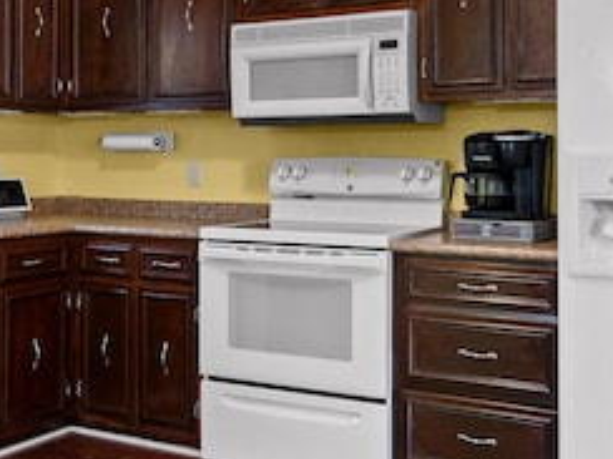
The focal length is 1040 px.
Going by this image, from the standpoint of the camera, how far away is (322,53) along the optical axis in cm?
402

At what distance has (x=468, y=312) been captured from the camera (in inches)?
140

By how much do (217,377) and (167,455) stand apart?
41 centimetres

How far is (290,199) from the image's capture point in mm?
4477

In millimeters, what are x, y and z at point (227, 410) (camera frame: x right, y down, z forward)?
(-305, 681, 3988)

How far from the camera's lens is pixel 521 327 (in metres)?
3.47

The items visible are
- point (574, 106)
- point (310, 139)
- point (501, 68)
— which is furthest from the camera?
point (310, 139)

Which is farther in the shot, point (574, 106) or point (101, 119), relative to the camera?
point (101, 119)

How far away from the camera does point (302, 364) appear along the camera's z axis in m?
3.83

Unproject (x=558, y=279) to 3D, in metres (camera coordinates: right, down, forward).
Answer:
(0.76, 0.15, 3.27)

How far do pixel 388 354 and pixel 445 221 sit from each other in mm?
730

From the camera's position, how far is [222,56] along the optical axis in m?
4.33

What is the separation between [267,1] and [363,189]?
2.84ft

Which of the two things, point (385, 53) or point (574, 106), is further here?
point (385, 53)

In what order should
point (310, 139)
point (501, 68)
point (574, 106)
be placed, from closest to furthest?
point (574, 106) → point (501, 68) → point (310, 139)

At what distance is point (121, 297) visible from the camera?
4.24 metres

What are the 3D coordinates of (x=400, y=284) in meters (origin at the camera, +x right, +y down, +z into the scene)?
(0.32, 0.19, 3.68)

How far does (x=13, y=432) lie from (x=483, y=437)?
1.82 m

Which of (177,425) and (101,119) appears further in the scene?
(101,119)

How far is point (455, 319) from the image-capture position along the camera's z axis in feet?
11.8

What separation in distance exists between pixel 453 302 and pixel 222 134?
5.15ft

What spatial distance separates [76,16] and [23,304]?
1.40 m

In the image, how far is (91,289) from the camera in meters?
4.30
